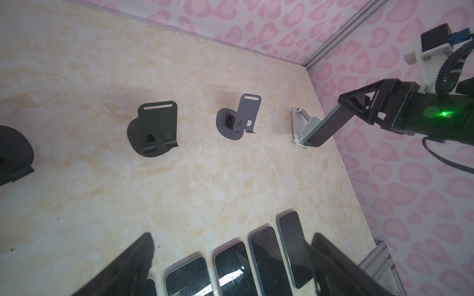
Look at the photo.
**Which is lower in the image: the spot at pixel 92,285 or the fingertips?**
the spot at pixel 92,285

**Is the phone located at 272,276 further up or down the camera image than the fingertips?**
down

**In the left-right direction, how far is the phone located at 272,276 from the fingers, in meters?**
right: 0.091 metres

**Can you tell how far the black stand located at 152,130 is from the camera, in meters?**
0.261 metres

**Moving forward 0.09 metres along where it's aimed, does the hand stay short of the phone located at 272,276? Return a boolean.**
true

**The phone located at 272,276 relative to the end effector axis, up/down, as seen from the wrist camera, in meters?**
down: 0.297 metres

